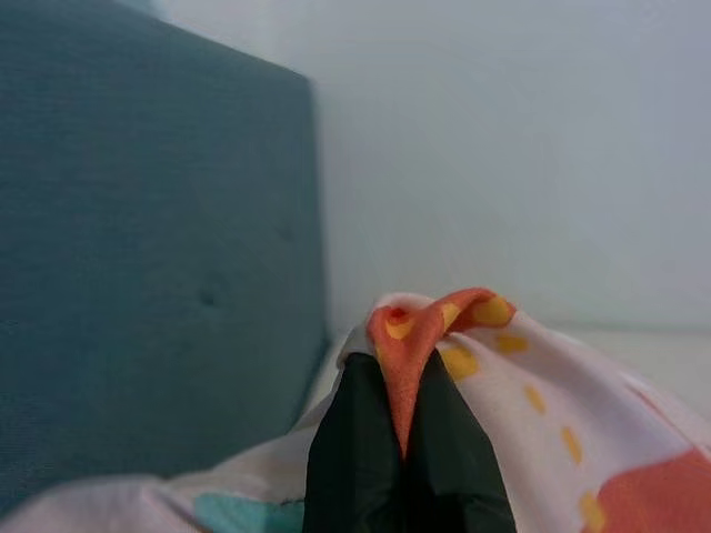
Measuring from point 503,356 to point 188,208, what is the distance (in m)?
0.240

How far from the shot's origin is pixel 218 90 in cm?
34.0

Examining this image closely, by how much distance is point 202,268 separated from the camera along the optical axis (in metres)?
0.313

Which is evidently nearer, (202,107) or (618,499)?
(618,499)

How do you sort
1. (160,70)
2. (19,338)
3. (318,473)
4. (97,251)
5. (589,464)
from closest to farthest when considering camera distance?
(318,473), (589,464), (19,338), (97,251), (160,70)

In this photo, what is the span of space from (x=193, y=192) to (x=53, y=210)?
0.114 m

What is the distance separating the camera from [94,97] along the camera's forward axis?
21.8cm

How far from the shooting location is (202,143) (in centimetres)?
31.6

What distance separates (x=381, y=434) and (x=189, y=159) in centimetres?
27.5

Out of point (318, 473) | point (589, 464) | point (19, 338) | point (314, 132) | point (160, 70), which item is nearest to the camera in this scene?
point (318, 473)

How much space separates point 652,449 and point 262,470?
0.102m

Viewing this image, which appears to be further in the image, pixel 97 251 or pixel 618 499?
pixel 97 251

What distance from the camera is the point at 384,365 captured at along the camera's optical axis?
0.079m

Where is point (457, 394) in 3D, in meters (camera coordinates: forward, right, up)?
(0.079, 0.017, -0.023)

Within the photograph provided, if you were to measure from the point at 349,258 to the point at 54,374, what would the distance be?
0.610 metres

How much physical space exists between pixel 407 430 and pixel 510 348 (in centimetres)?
6.2

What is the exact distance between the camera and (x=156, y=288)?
0.262 meters

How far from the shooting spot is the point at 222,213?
34.3 centimetres

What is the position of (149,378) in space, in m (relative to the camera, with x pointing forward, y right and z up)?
(0.253, -0.119, -0.064)

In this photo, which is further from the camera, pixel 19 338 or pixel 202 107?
pixel 202 107

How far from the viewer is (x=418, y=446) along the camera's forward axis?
0.226 ft

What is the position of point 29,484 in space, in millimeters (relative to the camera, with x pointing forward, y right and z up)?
(180, -134, -89)

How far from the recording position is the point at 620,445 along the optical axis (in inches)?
4.75
